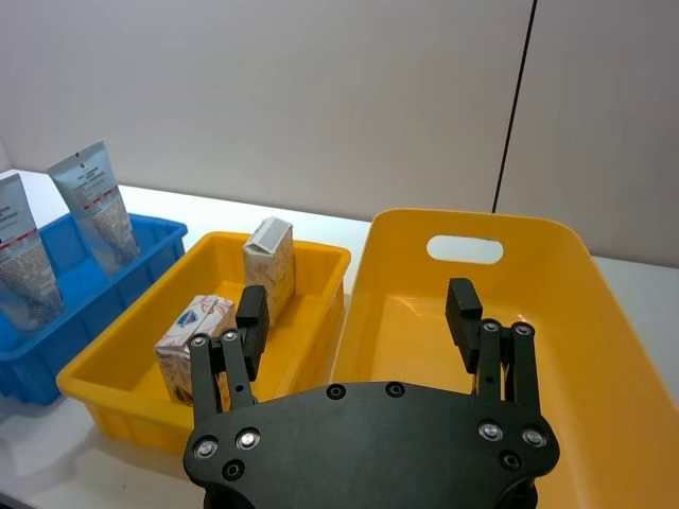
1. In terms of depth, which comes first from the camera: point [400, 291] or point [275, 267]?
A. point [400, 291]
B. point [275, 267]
B
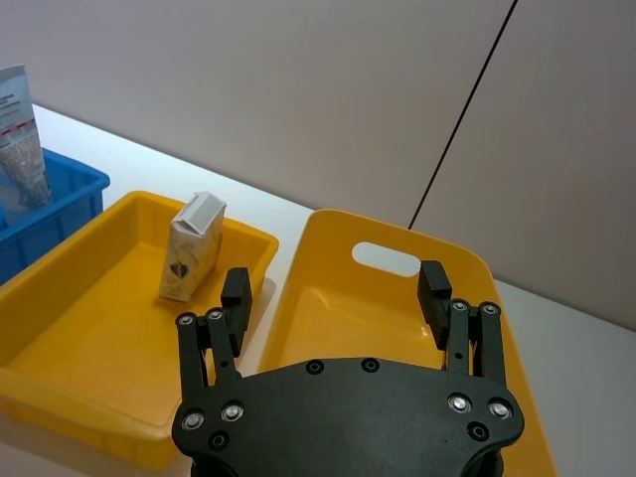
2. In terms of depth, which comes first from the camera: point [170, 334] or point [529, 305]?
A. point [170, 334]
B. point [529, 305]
A
